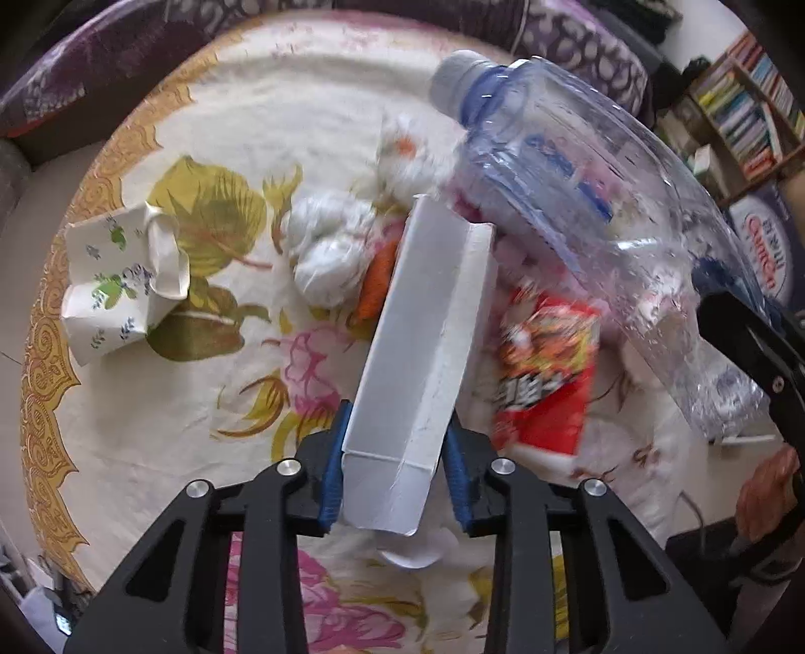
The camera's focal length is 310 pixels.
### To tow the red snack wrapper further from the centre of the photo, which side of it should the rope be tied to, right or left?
Right.

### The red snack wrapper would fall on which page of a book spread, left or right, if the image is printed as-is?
Right.

